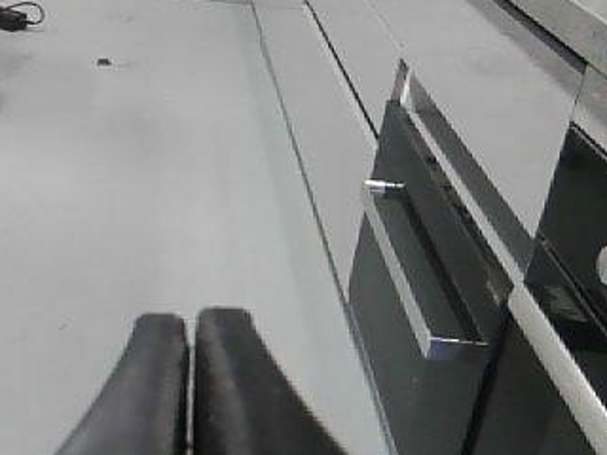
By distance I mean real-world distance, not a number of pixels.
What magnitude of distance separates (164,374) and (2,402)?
1.434 m

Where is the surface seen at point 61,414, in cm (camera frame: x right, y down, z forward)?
(-37.3, 28.9, 144.2)

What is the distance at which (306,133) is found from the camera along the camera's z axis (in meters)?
2.353

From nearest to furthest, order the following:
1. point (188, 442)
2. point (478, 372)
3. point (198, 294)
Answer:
point (188, 442) < point (478, 372) < point (198, 294)

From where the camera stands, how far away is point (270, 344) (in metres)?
1.766

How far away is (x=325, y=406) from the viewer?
1639mm

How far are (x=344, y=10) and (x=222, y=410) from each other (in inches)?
74.72

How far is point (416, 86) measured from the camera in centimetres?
143.0

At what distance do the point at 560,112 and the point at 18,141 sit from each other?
1.756 metres

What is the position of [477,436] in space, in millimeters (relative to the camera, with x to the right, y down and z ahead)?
(191, 233, 1110)

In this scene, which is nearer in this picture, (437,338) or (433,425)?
(437,338)

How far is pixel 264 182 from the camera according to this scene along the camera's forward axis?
2386 millimetres

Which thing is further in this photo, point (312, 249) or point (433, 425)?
point (312, 249)

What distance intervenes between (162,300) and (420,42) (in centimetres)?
75.2

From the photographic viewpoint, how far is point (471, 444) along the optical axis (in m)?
1.133

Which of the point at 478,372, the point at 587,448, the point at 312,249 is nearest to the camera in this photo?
the point at 587,448

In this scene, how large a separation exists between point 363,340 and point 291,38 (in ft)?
4.035

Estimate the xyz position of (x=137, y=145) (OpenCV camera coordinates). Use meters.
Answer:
(-0.442, -0.218, 2.467)

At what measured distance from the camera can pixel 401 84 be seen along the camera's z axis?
1503 mm

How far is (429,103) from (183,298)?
28.25 inches

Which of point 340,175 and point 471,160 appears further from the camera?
point 340,175

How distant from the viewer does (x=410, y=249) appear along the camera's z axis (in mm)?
1377

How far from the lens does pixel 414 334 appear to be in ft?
4.513
